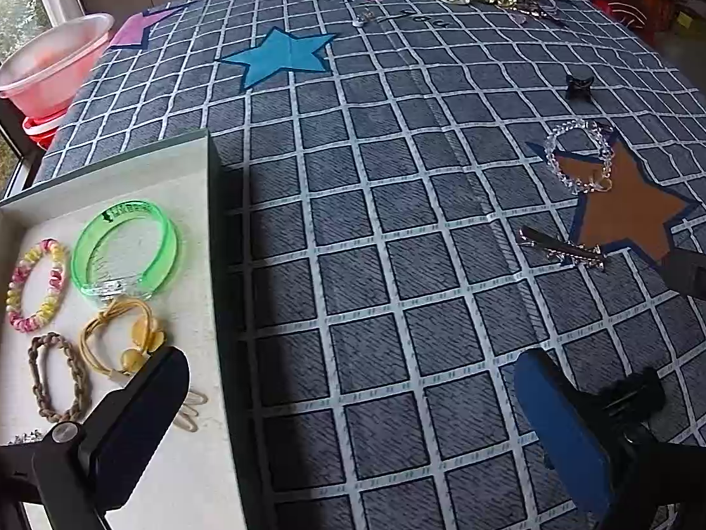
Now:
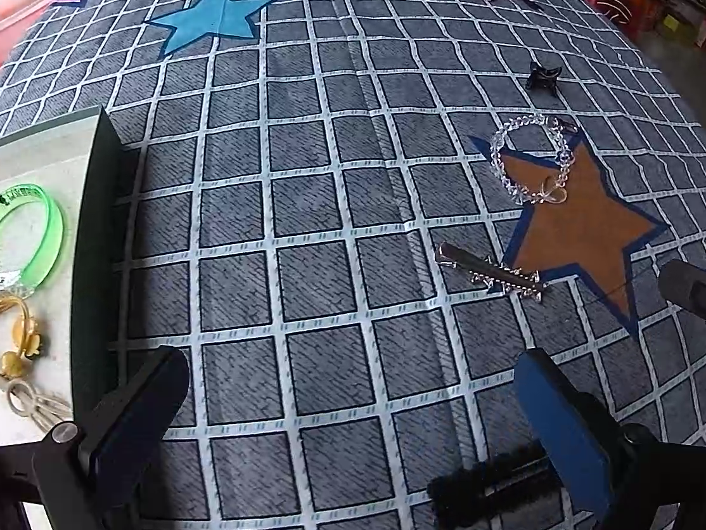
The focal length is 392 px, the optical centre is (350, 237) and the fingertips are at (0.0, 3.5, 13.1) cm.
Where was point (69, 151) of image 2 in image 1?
[174, 172]
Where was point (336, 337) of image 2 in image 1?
[445, 309]
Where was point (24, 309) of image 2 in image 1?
[146, 309]
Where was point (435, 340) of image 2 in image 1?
[525, 305]
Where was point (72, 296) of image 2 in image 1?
[211, 291]
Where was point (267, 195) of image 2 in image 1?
[370, 200]
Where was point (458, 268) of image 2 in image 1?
[535, 246]
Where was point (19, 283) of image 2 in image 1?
[134, 288]
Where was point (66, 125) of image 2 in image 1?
[168, 148]
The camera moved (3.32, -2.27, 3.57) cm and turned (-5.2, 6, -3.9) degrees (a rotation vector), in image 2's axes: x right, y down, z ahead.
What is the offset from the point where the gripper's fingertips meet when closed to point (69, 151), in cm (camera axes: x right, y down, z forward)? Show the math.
In image 1: (174, 172)
Lens distortion: too large to triangulate
Depth by eye ≈ 20.4 cm
Right of the camera ≈ -18.4 cm
Down from the camera ≈ -5.6 cm
Offset = (right, down, depth) - fingertips = (-18.4, -5.6, 20.4) - (0.0, 3.5, 13.1) = (-18.4, -9.1, 7.3) cm
Between the fingers? no
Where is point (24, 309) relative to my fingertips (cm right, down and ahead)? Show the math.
In image 1: (146, 309)
Lens distortion: too large to triangulate
Depth by eye ≈ 14.7 cm
Right of the camera ≈ -16.8 cm
Down from the camera ≈ 3.7 cm
Offset = (right, down, depth) - fingertips = (-16.8, 3.7, 14.7) - (0.0, 3.5, 13.1) = (-16.8, 0.2, 1.6) cm
Between the fingers? no
